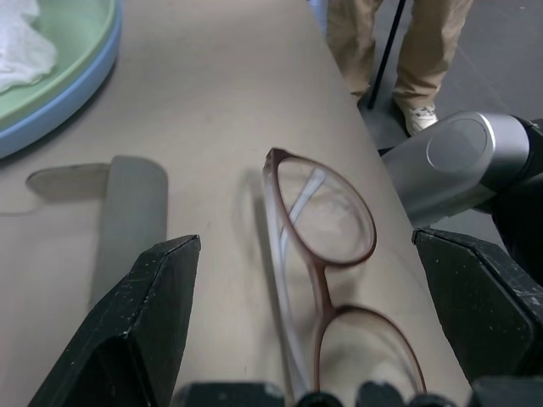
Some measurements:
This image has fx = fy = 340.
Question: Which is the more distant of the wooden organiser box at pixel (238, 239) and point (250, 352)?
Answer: Not in view.

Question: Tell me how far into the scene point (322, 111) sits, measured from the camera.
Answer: About 176 millimetres.

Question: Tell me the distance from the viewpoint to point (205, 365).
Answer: About 118 millimetres.

